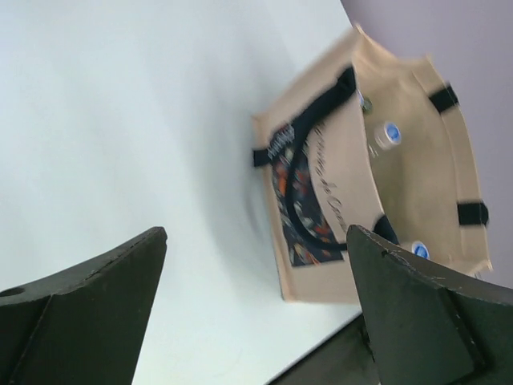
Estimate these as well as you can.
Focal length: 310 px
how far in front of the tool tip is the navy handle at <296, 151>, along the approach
0.232 m
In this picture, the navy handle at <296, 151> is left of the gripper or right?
Right
